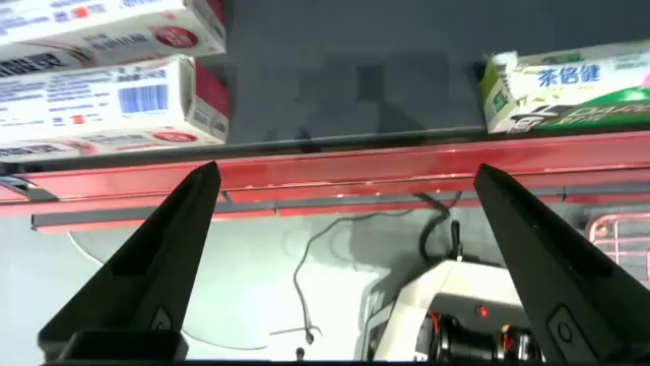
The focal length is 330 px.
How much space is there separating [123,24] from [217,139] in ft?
0.303

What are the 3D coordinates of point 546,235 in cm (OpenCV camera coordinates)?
(6.2, 1.3, 9.4)

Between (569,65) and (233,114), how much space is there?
22.0 centimetres

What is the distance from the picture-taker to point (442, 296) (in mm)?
883

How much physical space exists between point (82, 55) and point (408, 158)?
0.814ft

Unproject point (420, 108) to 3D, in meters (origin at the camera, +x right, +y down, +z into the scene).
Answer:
(0.068, -0.060, 0.242)

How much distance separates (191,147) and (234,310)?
1.025m

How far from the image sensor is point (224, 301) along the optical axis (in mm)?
1155

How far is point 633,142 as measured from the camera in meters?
0.228

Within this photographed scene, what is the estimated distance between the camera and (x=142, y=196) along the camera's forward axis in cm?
29.3

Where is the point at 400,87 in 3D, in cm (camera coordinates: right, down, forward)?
(5.4, -7.6, 24.5)

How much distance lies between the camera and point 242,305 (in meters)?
1.151

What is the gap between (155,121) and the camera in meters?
0.200

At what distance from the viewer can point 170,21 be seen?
0.697 ft

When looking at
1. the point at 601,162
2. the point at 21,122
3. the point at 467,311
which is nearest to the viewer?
the point at 21,122

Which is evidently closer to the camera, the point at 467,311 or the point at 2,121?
the point at 2,121

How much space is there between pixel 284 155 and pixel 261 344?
107.9 cm

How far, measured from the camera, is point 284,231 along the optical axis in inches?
44.48

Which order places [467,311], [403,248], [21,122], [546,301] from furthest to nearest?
[403,248], [467,311], [21,122], [546,301]

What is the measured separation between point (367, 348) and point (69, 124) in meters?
0.900

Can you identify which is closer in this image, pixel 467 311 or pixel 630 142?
pixel 630 142

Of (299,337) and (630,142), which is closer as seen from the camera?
(630,142)

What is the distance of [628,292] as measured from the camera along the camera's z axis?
77 millimetres
